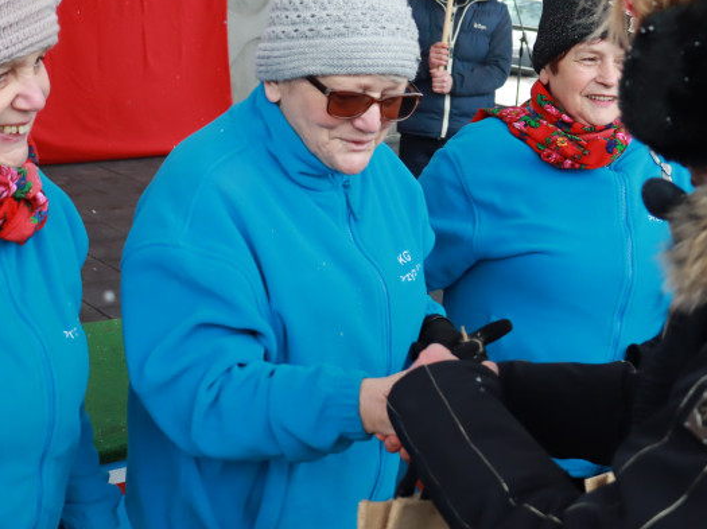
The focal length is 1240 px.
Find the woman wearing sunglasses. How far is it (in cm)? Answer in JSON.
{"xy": [276, 325], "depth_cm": 155.8}
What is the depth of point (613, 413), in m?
1.486
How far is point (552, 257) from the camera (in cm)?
198.5
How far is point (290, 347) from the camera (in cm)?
155.8
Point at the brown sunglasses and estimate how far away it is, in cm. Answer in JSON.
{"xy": [365, 101], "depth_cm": 158.5}
